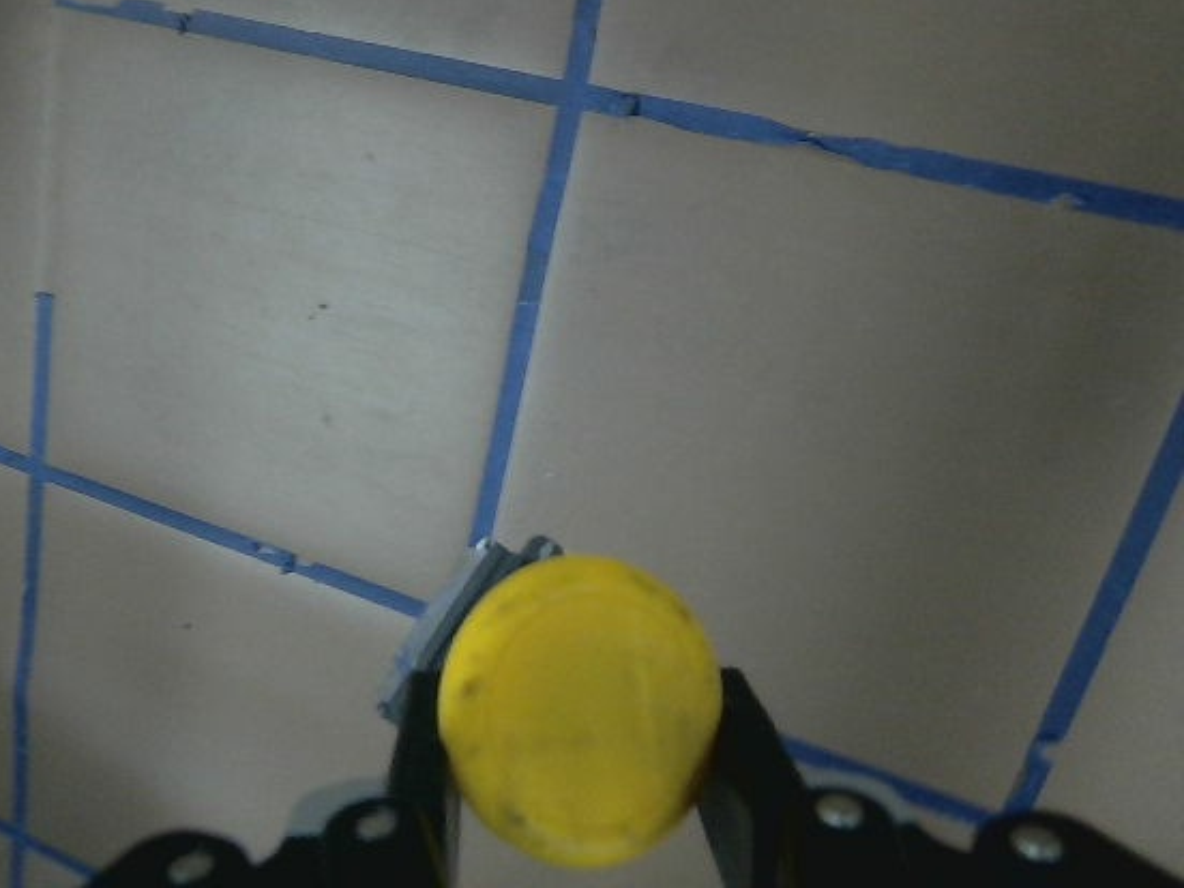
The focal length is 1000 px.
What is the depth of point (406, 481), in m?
0.45
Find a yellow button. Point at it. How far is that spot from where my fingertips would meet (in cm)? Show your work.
Where the fingertips would meet: at (575, 732), depth: about 16.0 cm
Yellow button: at (580, 683), depth: about 13.1 cm
Ahead = object depth - fingertip depth = 13.1 - 16.0 = -2.9 cm
Right of the fingertips: about -0.2 cm
Down from the fingertips: about -1.7 cm
Straight-line distance = sqrt(ahead^2 + right^2 + down^2) = sqrt((-2.9)^2 + (-0.2)^2 + (-1.7)^2) = 3.4 cm
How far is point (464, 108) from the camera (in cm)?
40.3
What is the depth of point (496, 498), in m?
0.44
